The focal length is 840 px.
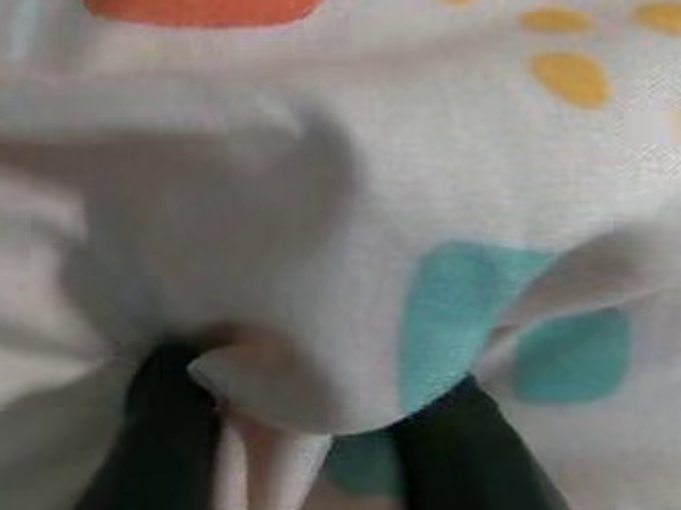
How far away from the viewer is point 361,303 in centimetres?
6.9

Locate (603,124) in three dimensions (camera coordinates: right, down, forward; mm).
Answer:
(21, -11, 70)

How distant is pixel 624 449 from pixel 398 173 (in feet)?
0.167

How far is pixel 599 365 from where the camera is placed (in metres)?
0.093

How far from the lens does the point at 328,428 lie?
0.248ft

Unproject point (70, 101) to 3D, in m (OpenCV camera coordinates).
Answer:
(-0.028, -0.016, 0.084)

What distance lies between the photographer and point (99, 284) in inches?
3.72

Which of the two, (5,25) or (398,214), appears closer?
(398,214)

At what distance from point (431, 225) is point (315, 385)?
0.060 feet

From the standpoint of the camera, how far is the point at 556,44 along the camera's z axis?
0.246ft

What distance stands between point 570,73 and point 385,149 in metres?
0.019

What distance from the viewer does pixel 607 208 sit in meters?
0.069

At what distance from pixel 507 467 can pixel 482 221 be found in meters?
0.021

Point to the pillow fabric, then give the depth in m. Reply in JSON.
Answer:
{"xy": [282, 449], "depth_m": 0.077}

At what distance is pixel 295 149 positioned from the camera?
0.224 feet

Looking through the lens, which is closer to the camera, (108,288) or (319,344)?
(319,344)

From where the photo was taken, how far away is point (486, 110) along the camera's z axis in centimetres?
6.9
